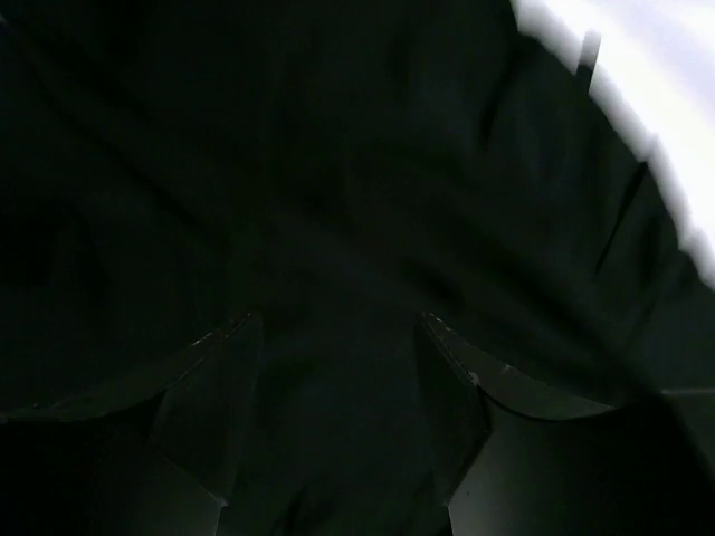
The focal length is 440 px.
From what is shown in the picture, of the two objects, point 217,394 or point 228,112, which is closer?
point 217,394

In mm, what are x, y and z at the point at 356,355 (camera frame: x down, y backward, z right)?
(55, -274, 1)

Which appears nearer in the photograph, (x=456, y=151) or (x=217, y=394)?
(x=217, y=394)

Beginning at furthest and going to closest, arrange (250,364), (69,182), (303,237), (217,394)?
(303,237)
(69,182)
(250,364)
(217,394)

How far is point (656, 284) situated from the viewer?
1.166 feet

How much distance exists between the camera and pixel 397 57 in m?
0.253

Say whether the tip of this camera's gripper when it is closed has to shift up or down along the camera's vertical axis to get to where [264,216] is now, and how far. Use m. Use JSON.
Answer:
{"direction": "up", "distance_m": 0.045}

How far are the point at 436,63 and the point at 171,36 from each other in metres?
0.147

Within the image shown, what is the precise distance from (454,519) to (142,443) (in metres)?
0.066

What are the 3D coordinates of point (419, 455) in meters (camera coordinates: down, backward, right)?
(0.130, -0.299, 0.045)

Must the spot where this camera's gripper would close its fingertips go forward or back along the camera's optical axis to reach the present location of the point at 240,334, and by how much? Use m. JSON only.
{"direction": "back", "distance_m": 0.030}

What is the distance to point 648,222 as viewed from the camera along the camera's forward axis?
346 millimetres

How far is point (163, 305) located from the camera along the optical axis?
229 millimetres

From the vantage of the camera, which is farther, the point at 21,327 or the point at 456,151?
the point at 456,151

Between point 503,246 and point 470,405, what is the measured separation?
0.774 ft

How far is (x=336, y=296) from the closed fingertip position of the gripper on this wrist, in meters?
0.115

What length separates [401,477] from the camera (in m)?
0.295

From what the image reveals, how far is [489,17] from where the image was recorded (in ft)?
0.883

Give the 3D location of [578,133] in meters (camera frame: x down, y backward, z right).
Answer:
(-0.096, -0.307, 0.160)

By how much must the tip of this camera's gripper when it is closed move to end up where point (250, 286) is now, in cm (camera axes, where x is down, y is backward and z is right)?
(-0.6, -9.5, -5.2)

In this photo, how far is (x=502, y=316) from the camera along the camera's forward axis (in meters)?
0.307

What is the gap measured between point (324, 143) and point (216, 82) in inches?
2.50

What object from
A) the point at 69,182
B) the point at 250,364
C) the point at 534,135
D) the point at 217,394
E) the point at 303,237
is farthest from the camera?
the point at 534,135

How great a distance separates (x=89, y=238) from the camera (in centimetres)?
21.6

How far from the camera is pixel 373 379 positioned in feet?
0.917

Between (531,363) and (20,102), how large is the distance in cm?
33.8

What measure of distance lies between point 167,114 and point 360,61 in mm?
109
